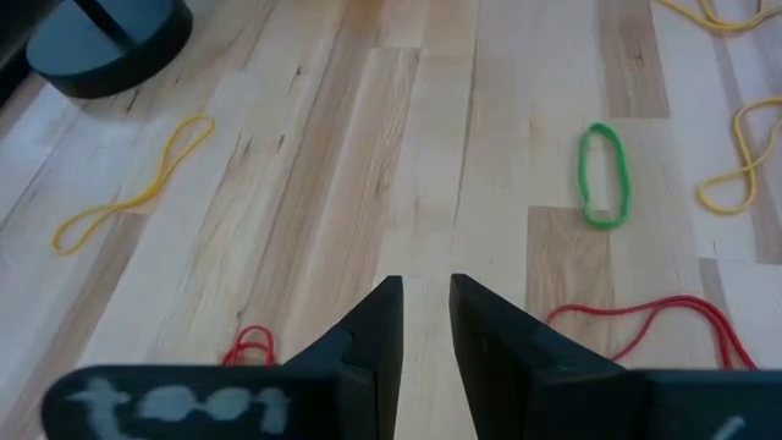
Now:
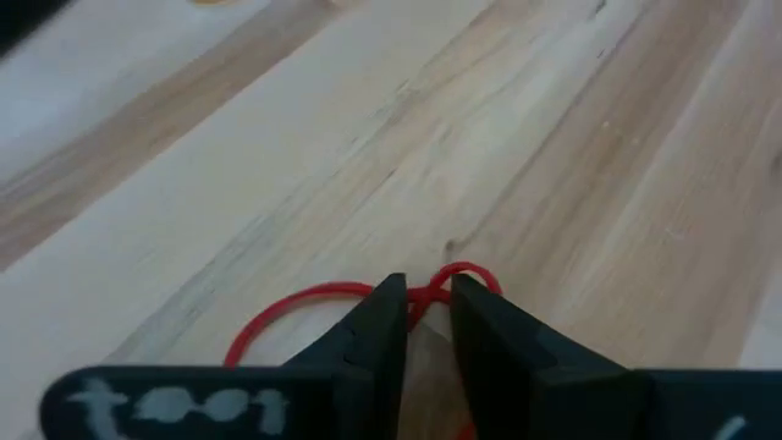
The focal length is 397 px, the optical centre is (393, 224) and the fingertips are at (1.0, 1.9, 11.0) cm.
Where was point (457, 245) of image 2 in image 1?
[242, 312]
